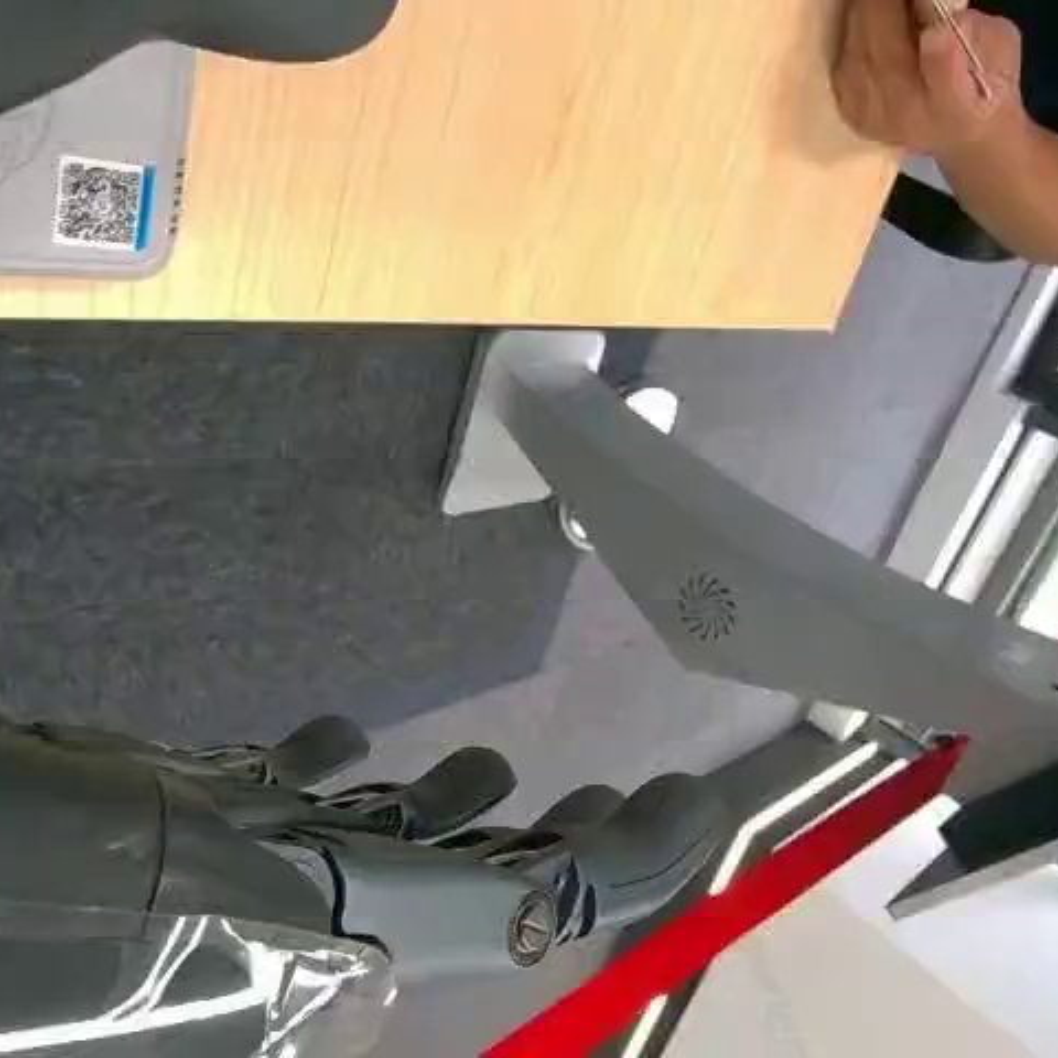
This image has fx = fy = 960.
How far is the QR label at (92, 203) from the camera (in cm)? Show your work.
Real size ≈ 2.2 cm
Edge pixels: (58, 200), (148, 208)
Size in pixels = √((148 − 58)² + (208 − 200)²) = 90 px
Distance from the camera = focal length × real size / size in pixels = 960 × 2.2 / 90 = 23.5 cm
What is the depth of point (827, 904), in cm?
289.6
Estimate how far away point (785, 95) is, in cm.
46.0
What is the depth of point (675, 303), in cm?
48.2
